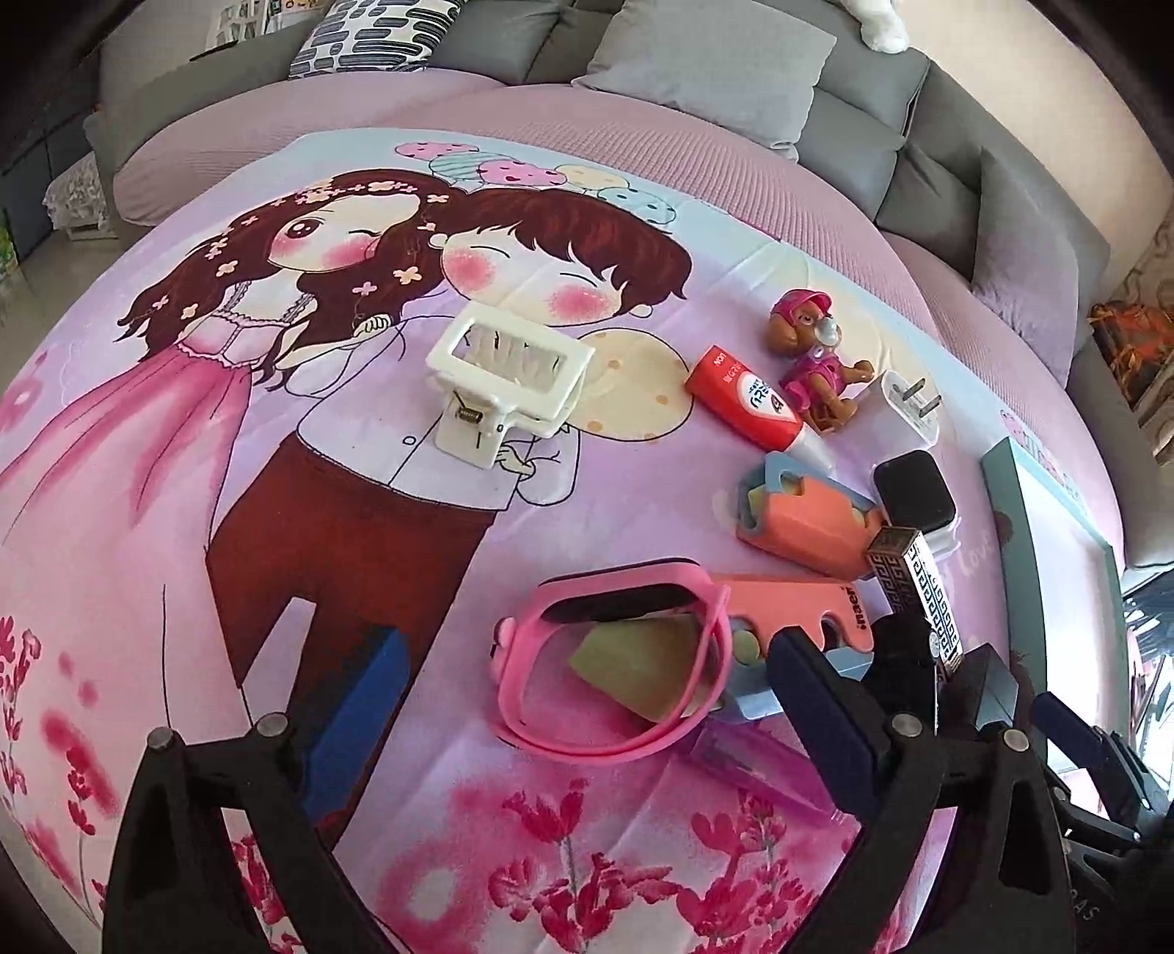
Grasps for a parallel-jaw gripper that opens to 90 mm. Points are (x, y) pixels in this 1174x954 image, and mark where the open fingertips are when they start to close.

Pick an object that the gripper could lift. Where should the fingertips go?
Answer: [[538, 548], [652, 783]]

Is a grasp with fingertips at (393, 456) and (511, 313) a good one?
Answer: Yes

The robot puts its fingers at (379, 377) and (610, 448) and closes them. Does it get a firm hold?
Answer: Yes

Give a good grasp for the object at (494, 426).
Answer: [[415, 353], [590, 434]]

